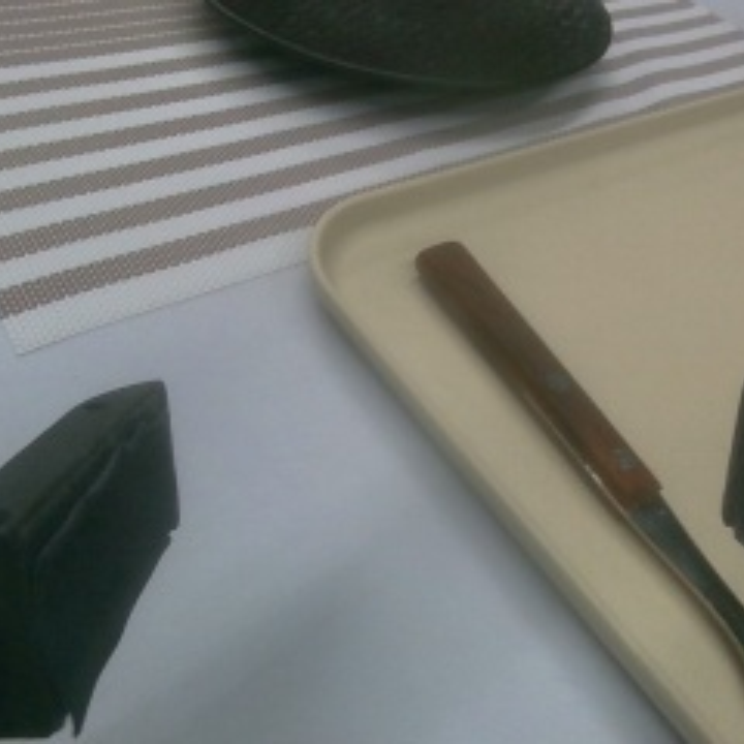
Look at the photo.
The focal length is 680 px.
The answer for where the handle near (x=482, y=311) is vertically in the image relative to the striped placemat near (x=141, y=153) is down.
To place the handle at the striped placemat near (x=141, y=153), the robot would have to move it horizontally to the left in the image.
